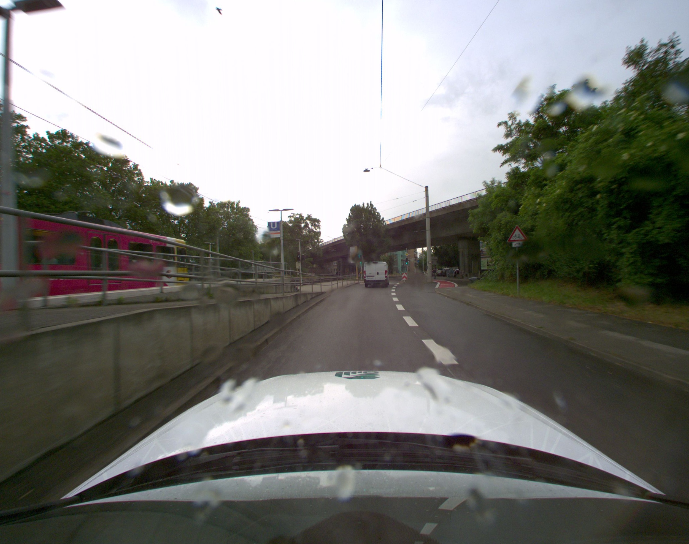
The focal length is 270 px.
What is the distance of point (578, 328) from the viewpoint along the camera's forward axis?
19.0 ft

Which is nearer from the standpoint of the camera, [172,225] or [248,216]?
[172,225]

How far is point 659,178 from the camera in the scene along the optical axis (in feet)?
18.9

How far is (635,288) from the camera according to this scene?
7076 millimetres

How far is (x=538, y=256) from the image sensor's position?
498 inches

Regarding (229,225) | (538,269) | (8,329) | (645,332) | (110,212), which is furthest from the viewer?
(229,225)

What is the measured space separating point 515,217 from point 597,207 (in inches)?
319

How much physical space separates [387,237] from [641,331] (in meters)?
41.2

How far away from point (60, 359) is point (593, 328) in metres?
8.53

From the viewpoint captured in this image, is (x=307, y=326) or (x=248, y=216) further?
(x=248, y=216)

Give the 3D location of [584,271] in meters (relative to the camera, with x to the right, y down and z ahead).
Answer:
(8.76, -0.04, 9.46)

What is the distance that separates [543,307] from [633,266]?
2.48 m

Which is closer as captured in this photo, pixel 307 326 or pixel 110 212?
pixel 307 326

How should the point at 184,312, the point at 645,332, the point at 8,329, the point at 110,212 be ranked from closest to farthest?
the point at 8,329 → the point at 184,312 → the point at 645,332 → the point at 110,212

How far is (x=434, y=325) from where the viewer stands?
7307 millimetres

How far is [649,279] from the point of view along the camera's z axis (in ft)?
21.6

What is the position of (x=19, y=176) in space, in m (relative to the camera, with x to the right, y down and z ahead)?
(-4.26, -1.24, 3.64)

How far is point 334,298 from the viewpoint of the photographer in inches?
563

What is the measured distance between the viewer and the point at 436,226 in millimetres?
42201

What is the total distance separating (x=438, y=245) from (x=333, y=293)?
41.5 metres

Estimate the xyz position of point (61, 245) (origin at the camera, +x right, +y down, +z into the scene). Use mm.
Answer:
(-3998, -372, 3911)

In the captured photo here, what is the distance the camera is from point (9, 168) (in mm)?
3610

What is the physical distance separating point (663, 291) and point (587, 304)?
64.2 inches
